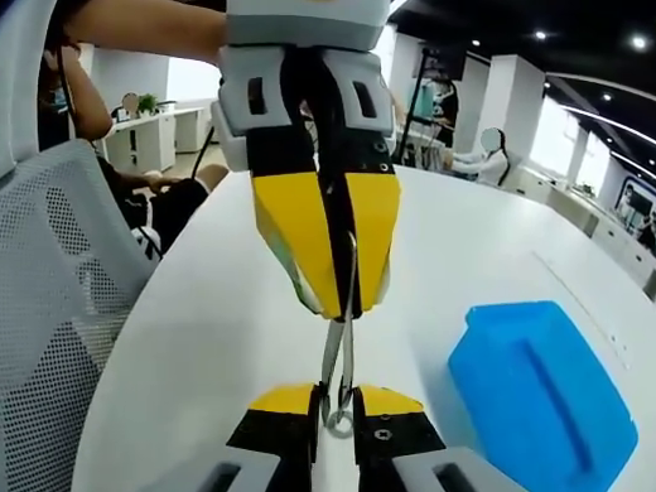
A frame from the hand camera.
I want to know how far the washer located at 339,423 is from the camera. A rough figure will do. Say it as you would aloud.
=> Thirteen centimetres.
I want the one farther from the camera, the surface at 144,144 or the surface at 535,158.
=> The surface at 535,158.
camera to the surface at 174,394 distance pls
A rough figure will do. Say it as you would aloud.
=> Thirteen centimetres.
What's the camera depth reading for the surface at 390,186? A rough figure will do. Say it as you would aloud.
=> Nine centimetres.
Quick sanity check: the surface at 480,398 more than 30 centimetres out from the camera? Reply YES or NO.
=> NO.
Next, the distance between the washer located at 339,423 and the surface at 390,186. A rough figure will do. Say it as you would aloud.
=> Thirteen centimetres.
